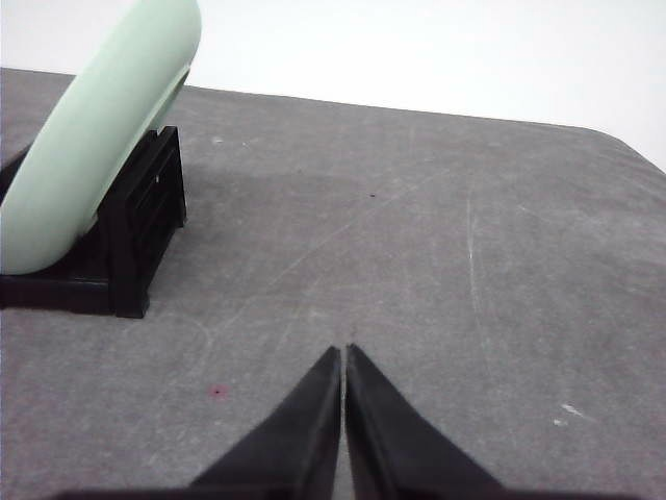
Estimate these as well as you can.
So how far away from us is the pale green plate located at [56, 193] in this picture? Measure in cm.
20.6cm.
